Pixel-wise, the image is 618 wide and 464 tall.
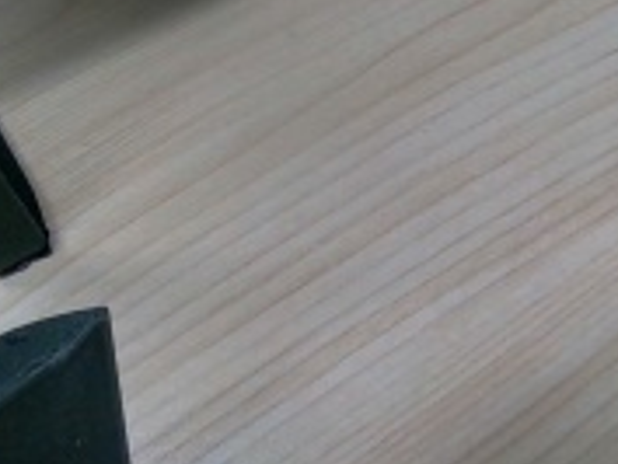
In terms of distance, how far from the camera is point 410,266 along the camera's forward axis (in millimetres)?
214

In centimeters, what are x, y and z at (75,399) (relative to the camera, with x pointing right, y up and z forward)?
(-2.5, -1.8, 8.6)

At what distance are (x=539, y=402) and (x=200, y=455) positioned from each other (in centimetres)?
8.4

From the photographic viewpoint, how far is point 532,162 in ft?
0.758

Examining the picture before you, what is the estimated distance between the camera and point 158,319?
222mm

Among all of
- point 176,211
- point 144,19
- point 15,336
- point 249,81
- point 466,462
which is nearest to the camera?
point 15,336

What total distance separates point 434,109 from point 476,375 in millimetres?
107

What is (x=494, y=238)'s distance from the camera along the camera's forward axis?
0.213 m

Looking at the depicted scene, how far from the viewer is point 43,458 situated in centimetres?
7.9

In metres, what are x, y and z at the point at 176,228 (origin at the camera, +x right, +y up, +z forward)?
(-0.041, 0.001, 0.246)

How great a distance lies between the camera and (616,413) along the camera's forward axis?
0.168m

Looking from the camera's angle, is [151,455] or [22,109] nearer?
[151,455]

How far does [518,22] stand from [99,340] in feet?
0.776

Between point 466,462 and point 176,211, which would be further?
point 176,211

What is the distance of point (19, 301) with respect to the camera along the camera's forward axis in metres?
0.239

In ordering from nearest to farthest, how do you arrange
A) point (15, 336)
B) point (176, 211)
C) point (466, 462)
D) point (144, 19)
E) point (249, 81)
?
point (15, 336), point (466, 462), point (176, 211), point (249, 81), point (144, 19)

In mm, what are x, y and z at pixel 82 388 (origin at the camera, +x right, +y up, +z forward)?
(-25, -18, 87)

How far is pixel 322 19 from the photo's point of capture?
1.025 ft

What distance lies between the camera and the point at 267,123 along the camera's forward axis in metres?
0.274

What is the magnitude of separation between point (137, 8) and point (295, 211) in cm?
15.6

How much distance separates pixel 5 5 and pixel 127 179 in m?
0.157

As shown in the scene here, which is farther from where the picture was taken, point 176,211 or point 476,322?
point 176,211

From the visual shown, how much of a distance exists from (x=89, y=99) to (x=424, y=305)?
0.169m
